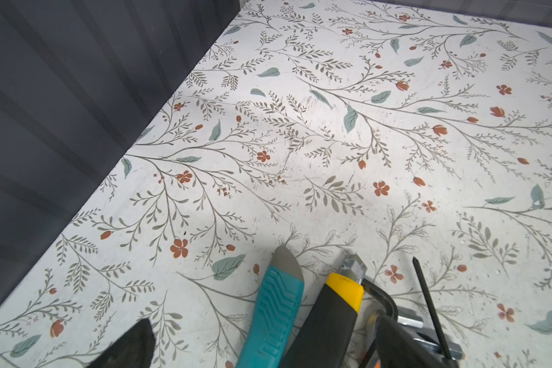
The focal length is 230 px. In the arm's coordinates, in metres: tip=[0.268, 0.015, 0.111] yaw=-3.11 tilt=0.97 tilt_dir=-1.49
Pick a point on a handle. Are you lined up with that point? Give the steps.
Handle: at (282, 287)
Where the gripper would land, going straight down: (270, 333)
Offset right in the image ≈ 0.010 m
Offset up in the image ≈ 0.031 m
Image right, in the arm's axes = (cos(yaw), sin(yaw)) = (cos(-3.11), sin(-3.11)) = (-1.000, -0.032)
Image up, in the arm's axes = (-sin(yaw), cos(yaw)) = (0.032, -1.000)
Move = offset right × image right + offset up × image up = 0.010 × (-1.000, -0.032) + 0.031 × (0.032, -1.000) = (-0.009, -0.031) m
New position = tip + move = (0.268, 0.015) + (-0.009, -0.031) = (0.259, -0.016) m
Distance to move = √((-0.009)² + (-0.031)²) = 0.032 m
Lined up (within 0.02 m)? 0.032 ≥ 0.02, so no
